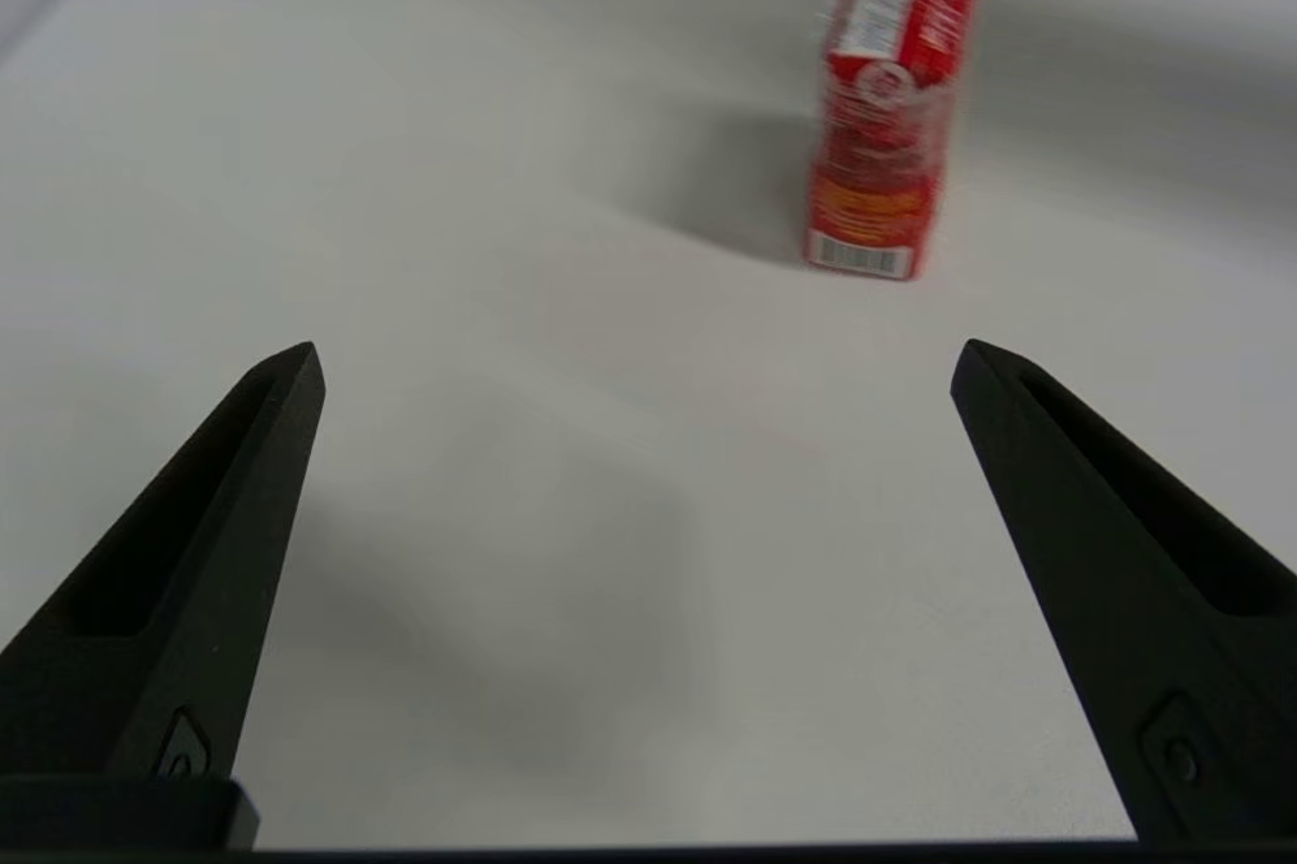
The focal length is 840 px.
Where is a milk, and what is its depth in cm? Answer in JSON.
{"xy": [882, 111], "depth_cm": 19.4}
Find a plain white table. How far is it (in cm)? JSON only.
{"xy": [522, 471], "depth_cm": 26.0}
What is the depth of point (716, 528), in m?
0.240
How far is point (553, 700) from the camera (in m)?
0.232
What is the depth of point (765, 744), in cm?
21.5
